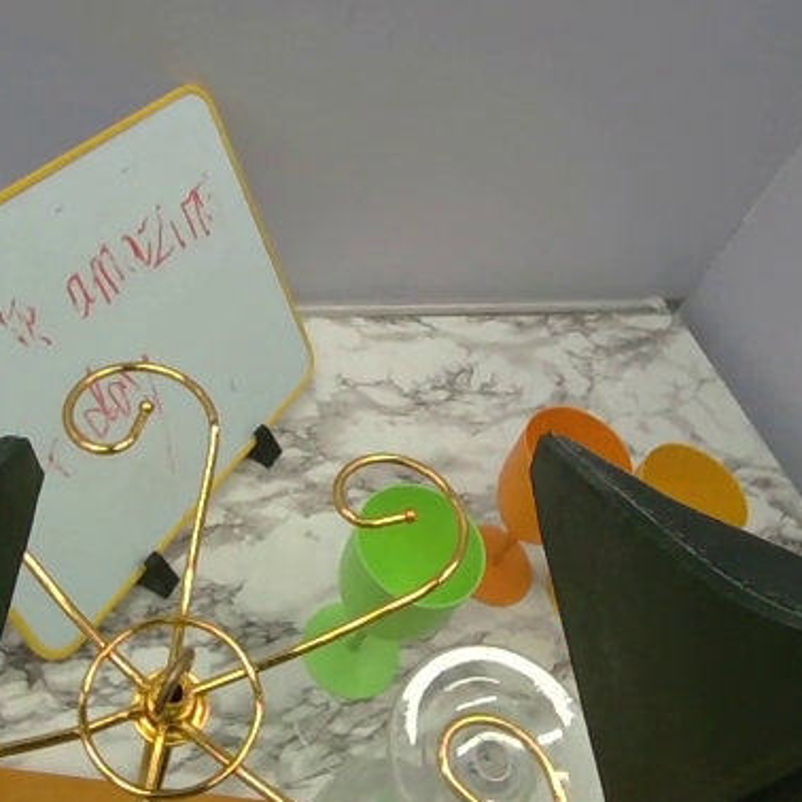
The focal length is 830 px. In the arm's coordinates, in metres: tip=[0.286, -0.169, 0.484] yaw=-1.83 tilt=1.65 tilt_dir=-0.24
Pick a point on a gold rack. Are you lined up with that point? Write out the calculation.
Gold rack: at (168, 711)
Going straight down, the gripper lands at: (181, 751)
Offset right in the image ≈ -0.006 m
Offset up in the image ≈ 0.010 m
Image right, in the arm's axes = (cos(yaw), sin(yaw)) = (cos(-1.83), sin(-1.83)) = (-0.256, -0.967)
Image up, in the arm's axes = (-sin(yaw), cos(yaw)) = (0.967, -0.256)
Move = offset right × image right + offset up × image up = -0.006 × (-0.256, -0.967) + 0.010 × (0.967, -0.256) = (0.011, 0.003) m
Target = tip + move = (0.286, -0.169) + (0.011, 0.003) = (0.297, -0.166) m
Distance to move = √(0.011² + 0.003²) = 0.011 m
Lined up (within 0.02 m)? 0.011 < 0.02, so yes
